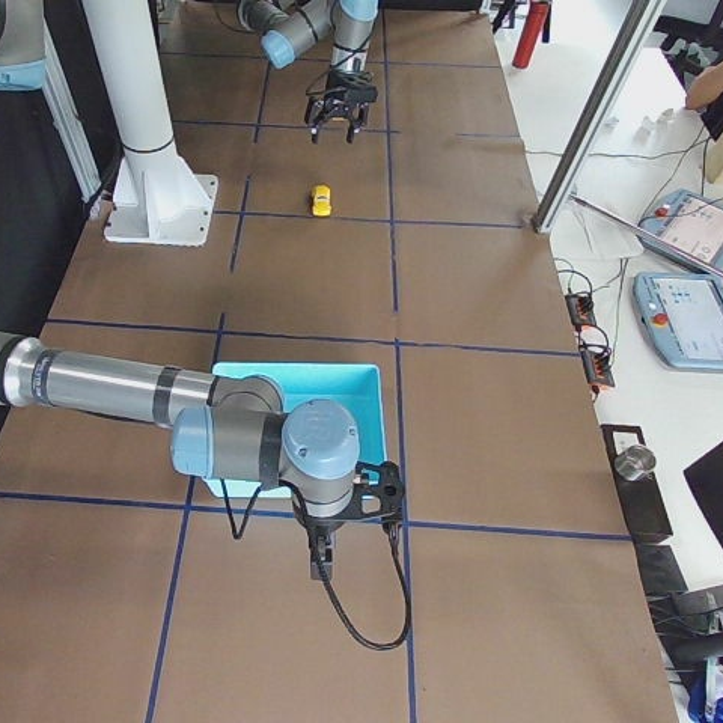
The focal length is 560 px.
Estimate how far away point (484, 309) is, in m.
1.30
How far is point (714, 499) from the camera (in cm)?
94.9
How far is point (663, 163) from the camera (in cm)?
178.0
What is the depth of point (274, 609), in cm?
92.4
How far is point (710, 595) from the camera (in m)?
1.02
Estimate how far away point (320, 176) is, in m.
1.57
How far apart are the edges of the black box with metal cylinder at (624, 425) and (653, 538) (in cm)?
22.7
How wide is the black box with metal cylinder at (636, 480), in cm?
8.6
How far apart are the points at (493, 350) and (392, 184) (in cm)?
59.2
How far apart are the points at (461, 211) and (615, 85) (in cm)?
45.8
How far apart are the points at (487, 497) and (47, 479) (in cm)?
82.9
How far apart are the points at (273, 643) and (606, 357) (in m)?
0.96
